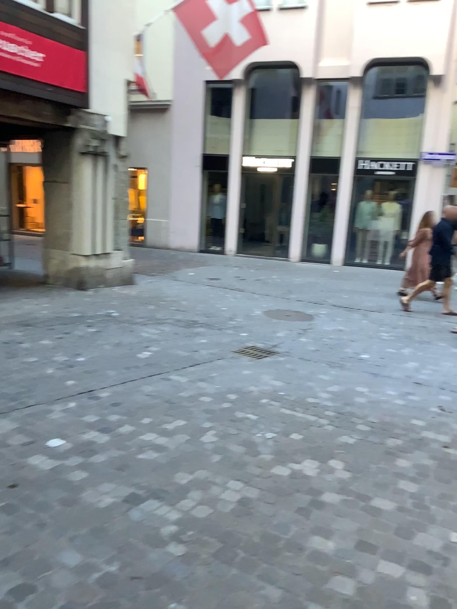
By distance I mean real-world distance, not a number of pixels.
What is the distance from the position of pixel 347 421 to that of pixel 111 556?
208 cm

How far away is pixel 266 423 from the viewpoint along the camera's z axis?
3365 mm

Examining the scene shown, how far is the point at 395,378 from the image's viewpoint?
4.68m

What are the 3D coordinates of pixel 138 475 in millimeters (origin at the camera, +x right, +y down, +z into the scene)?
(-450, 894, 2537)

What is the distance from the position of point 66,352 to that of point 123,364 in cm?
59

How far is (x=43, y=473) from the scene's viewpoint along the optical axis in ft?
8.16

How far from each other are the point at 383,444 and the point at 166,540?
169 centimetres

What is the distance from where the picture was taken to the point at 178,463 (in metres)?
2.70

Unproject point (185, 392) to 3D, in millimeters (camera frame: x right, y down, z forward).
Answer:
(-319, 720, 3840)

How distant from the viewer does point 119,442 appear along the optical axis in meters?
2.90

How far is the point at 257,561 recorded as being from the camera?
1.96 metres

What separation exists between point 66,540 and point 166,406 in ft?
5.07

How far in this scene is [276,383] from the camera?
4250mm

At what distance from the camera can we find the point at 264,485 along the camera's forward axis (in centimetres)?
255

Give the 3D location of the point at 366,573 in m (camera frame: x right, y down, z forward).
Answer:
(0.54, 1.06, 1.95)

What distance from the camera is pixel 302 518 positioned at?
89.7 inches

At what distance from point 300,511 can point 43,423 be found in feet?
5.41
